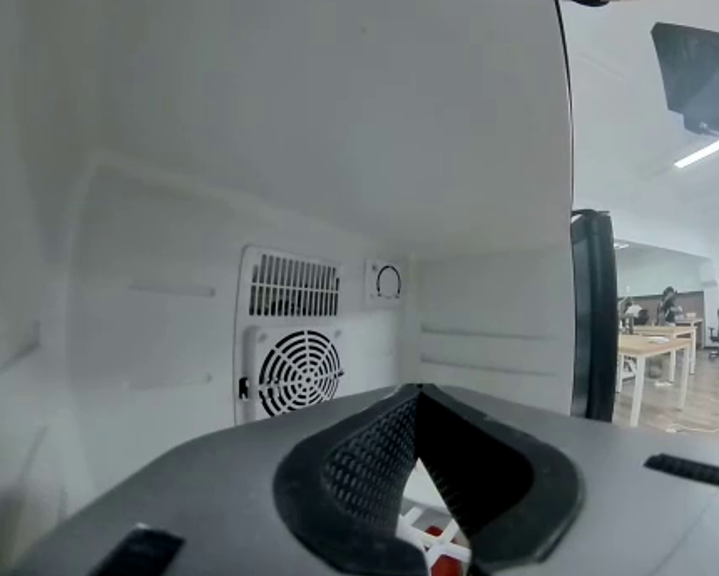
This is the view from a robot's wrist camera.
(1) Tell me the distance from the viewpoint to the round fan grille at x=293, y=370. Use centimetres.
Solution: 22.3 centimeters
(2) Work out which of the spot at pixel x=539, y=191 and the spot at pixel x=438, y=52 is closer to the camera.
Solution: The spot at pixel x=438, y=52
(3) Looking at this photo, is the spot at pixel x=363, y=250 farther from the camera than the spot at pixel x=323, y=332?
Solution: Yes
